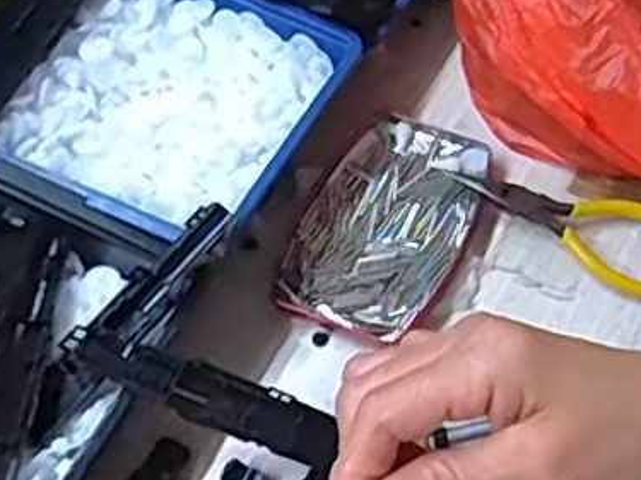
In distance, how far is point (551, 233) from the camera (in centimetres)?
47.5

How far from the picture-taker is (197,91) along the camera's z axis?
50.6cm

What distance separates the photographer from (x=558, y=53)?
0.434 m

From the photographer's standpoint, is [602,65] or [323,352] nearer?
[602,65]

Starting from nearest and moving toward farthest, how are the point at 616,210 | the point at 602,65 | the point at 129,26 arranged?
the point at 602,65 < the point at 616,210 < the point at 129,26

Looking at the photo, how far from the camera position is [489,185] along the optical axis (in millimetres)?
482

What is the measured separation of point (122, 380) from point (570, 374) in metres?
0.207

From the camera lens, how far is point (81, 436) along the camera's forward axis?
0.427 m

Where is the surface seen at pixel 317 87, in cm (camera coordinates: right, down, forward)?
(-0.1, -7.7, 49.4)

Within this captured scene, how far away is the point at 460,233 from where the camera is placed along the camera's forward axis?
48.3 centimetres

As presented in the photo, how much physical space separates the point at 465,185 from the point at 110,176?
0.172 m

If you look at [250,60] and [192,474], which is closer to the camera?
[192,474]

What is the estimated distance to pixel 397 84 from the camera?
1.837 ft

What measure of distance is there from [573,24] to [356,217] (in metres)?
0.148

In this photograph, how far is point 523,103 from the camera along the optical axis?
47.8cm

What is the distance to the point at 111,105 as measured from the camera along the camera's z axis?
1.657 ft

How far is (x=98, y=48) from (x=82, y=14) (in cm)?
2.1

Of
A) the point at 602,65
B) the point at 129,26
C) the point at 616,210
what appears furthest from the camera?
the point at 129,26

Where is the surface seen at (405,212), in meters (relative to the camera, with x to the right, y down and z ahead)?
(0.044, -0.014, 0.495)

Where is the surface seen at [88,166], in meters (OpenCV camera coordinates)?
(-0.109, -0.037, 0.493)

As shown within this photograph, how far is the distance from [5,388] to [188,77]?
173 millimetres

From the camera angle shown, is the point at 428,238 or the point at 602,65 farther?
the point at 428,238

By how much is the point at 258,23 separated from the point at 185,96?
0.175ft
